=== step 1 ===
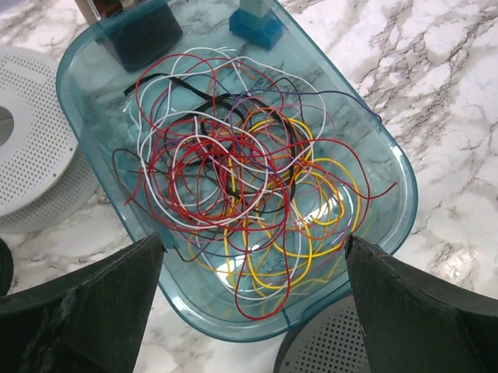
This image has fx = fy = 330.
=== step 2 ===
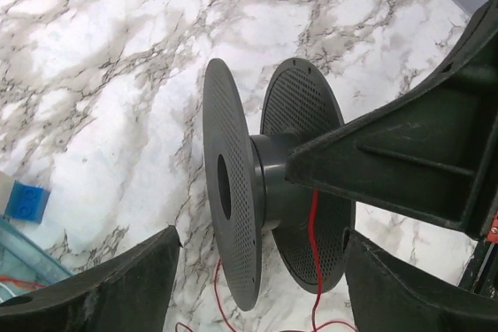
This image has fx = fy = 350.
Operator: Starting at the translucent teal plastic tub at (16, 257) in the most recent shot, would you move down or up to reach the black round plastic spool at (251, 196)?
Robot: up
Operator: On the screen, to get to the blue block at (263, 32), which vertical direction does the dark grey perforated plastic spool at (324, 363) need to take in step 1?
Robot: up
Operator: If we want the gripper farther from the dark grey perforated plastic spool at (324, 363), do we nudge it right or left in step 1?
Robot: left
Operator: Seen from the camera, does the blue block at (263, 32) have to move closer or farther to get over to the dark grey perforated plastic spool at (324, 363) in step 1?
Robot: closer
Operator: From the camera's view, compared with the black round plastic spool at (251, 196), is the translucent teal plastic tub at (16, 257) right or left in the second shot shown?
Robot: left
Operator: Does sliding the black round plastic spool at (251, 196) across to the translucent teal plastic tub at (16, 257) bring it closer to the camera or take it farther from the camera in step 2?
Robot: farther
